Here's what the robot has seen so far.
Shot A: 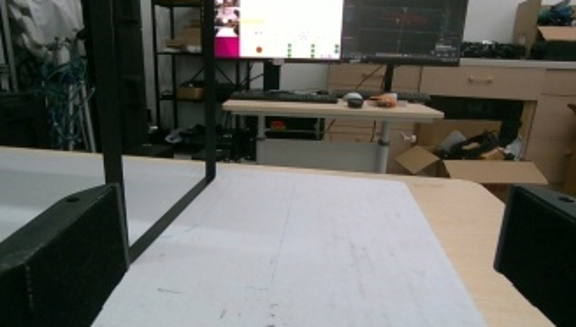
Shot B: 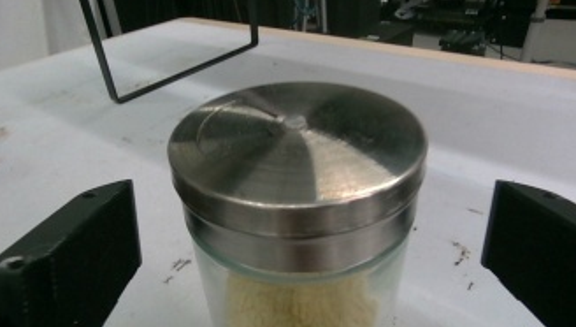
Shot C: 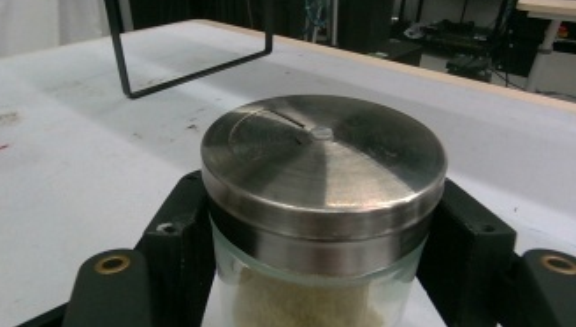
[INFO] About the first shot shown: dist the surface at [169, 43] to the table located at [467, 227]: 3.1 meters
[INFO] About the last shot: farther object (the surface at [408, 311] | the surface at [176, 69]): The surface at [176, 69]
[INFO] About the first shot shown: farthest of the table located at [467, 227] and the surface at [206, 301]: The table located at [467, 227]
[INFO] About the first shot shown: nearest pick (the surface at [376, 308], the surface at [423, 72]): The surface at [376, 308]
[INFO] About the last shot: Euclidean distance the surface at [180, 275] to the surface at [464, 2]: 3.3 meters
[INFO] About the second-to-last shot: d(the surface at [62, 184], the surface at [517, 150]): 0.3 meters
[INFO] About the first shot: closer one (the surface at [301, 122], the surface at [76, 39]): The surface at [76, 39]
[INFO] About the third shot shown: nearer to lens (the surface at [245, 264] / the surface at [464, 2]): The surface at [245, 264]
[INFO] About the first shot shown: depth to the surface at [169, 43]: 3.1 meters
